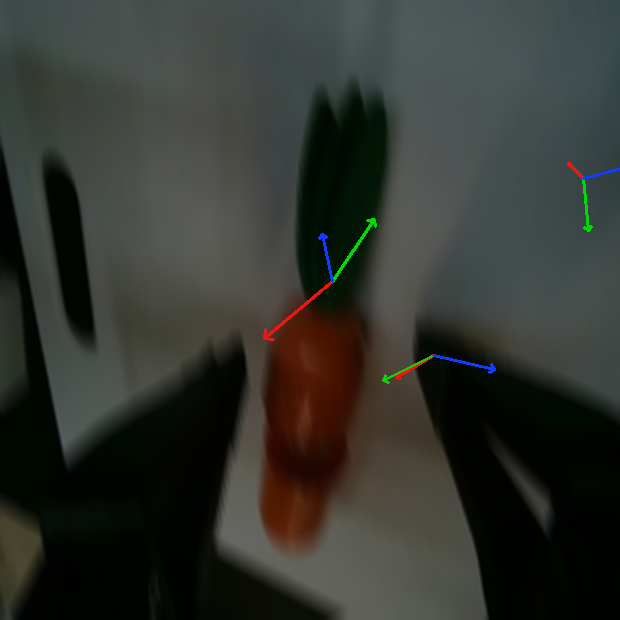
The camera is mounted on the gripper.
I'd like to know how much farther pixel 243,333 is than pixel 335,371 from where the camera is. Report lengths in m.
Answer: 0.032
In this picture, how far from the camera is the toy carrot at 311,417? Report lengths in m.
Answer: 0.115
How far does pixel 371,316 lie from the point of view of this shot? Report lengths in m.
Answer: 0.126
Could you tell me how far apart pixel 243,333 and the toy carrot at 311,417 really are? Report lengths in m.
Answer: 0.044
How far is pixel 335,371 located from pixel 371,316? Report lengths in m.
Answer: 0.022
